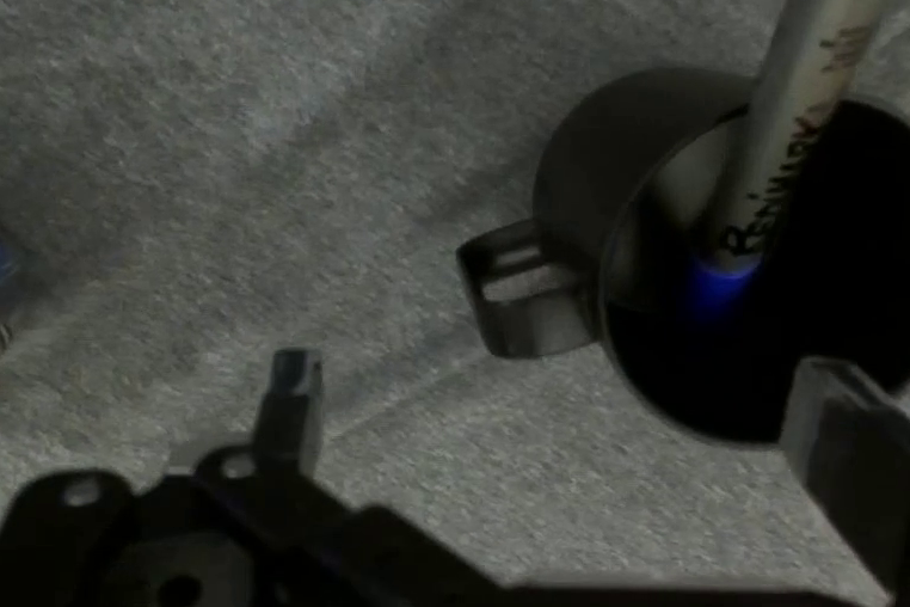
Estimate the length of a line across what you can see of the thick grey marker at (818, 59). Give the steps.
Actual size: about 1.5 cm
Edges: (773, 36), (850, 76)
Size in pixels = sqrt((850 - 773)^2 + (76 - 36)^2) = 87 px
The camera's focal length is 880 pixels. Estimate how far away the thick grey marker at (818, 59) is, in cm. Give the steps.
Depth = focal length * actual size / size in pixels = 880 * 1.5 / 87 = 15.2 cm
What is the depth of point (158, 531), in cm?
11.0
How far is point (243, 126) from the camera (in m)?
0.287
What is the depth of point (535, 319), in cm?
23.6
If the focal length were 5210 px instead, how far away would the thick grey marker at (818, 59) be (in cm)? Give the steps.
Depth = focal length * actual size / size in pixels = 5210 * 1.5 / 87 = 89.8 cm
